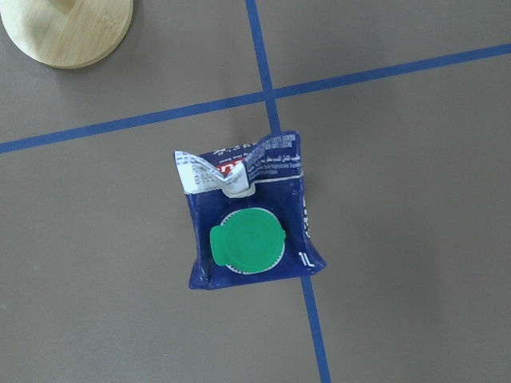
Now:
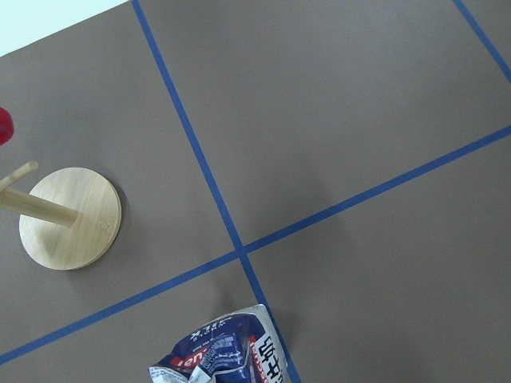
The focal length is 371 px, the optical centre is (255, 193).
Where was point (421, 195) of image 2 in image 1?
[490, 78]
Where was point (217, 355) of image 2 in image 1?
[265, 158]
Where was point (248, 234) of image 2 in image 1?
[282, 76]
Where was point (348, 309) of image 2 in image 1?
[373, 185]
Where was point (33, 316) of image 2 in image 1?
[8, 113]
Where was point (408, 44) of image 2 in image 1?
out of view
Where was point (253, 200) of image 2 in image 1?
[296, 37]
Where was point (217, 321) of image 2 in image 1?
[249, 142]
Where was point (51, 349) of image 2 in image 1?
[27, 155]
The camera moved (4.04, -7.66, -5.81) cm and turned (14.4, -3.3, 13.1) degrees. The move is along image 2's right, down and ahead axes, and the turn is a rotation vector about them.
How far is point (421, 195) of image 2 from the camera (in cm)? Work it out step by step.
In image 1: (490, 78)
Lens distortion: small
Corrected for the turn = (490, 78) rotated by (-14.4, 3.3, -13.1) degrees = (484, 121)
Shift in y = 121 - 195 = -74 px
Pixels from centre = 121 - 193 = -72 px
Depth = (focal length * move down - pixels from centre * move ahead) / shift = (371 * (-7.66) - (-72) * (-5.81)) / (-74) = (-2841.86 - 418.32) / (-74) = -3260.18 / (-74) = 44.1 cm
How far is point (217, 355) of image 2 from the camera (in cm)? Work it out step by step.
In image 1: (265, 158)
Lens distortion: small
Corrected for the turn = (265, 158) rotated by (-14.4, 3.3, -13.1) degrees = (289, 247)
Shift in y = 247 - 355 = -108 px
Pixels from centre = 247 - 193 = 54 px
Depth = (focal length * move down - pixels from centre * move ahead) / shift = (371 * (-7.66) - 54 * (-5.81)) / (-108) = (-2841.86 - (-313.74)) / (-108) = -2528.12 / (-108) = 23.4 cm
